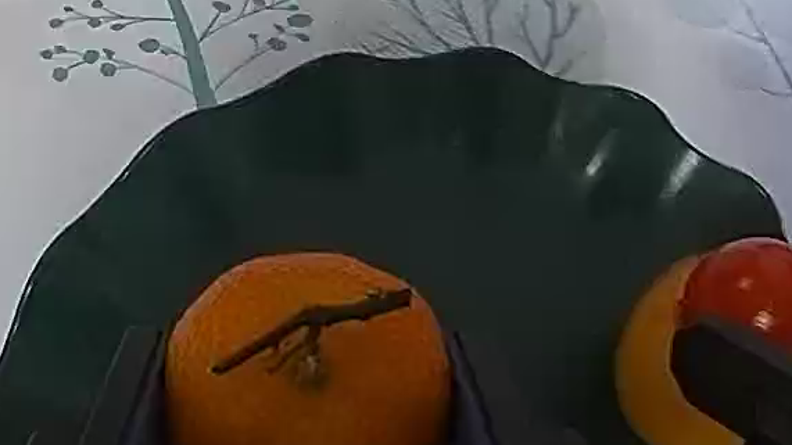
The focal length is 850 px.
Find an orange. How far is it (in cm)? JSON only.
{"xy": [316, 435], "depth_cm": 9.7}
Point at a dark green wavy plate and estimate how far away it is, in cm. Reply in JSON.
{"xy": [524, 197], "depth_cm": 23.5}
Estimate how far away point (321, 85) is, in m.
0.229
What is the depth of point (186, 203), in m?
0.212
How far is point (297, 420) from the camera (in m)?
0.097
